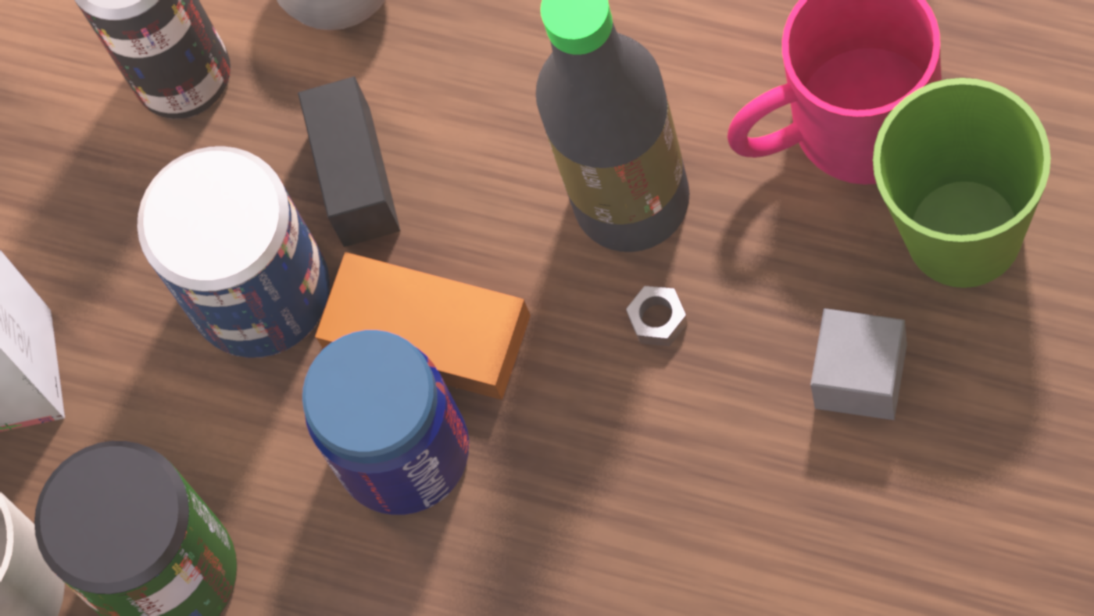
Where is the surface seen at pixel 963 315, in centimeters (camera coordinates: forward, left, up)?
(160.5, -20.6, -0.4)

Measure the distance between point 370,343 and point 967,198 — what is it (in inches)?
12.33

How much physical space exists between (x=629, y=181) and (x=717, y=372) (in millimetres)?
119

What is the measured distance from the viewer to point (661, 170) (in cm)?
156.4

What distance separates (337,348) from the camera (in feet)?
5.042

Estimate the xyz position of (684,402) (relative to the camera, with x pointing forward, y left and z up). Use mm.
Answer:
(1610, -68, -47)

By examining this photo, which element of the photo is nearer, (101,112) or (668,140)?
(668,140)

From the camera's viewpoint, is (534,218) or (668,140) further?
(534,218)

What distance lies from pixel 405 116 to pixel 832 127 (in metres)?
0.237

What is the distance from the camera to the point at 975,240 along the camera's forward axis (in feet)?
4.963

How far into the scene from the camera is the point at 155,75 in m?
1.639

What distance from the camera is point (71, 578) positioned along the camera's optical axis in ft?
4.943

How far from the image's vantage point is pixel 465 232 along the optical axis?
65.16 inches

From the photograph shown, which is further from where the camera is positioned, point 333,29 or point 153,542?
point 333,29

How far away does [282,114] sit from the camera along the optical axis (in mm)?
1690

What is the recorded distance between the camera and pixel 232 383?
64.75 inches

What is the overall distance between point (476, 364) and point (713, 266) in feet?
0.429
